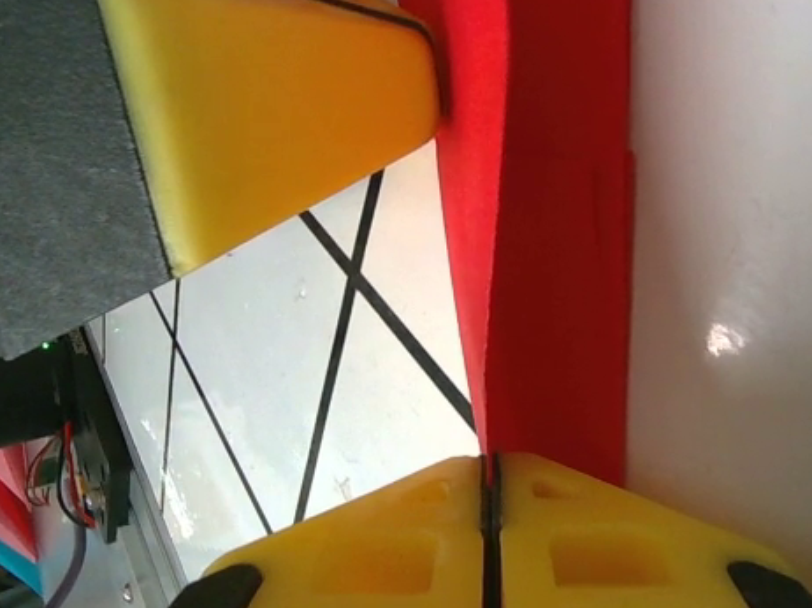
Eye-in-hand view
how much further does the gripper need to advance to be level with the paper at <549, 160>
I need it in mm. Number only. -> 14
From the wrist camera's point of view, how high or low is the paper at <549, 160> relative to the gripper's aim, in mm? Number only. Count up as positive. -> 42
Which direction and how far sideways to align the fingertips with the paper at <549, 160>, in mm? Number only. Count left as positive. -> -7
